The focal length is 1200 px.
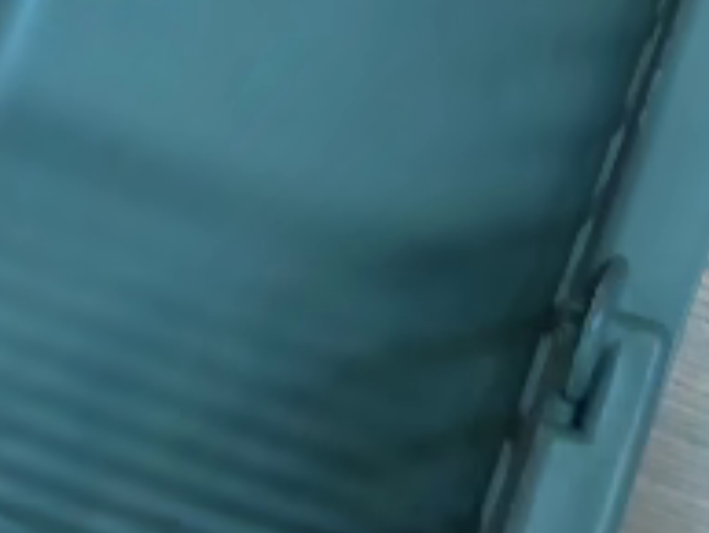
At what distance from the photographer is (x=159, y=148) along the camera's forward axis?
460mm

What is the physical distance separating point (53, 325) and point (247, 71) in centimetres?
11.3

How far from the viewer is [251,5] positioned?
46.0cm

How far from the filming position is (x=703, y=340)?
0.433 m

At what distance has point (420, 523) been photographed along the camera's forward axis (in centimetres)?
42.5

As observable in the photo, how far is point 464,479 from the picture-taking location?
423mm

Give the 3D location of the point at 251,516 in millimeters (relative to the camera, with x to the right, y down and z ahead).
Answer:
(-32, 86, 437)

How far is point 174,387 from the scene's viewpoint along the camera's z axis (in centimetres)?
44.9

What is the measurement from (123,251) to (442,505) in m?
0.146

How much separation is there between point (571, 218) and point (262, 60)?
0.418 feet

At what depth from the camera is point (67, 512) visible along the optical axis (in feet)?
1.481

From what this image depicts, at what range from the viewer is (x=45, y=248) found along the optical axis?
18.29 inches

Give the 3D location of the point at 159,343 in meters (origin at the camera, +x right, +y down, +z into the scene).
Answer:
(-0.065, 0.027, 0.452)

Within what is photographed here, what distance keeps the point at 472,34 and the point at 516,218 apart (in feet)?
0.232

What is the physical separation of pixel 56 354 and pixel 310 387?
90 millimetres

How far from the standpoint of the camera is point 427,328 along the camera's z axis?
1.419 ft

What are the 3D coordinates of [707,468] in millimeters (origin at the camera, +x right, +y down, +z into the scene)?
(129, 75, 428)
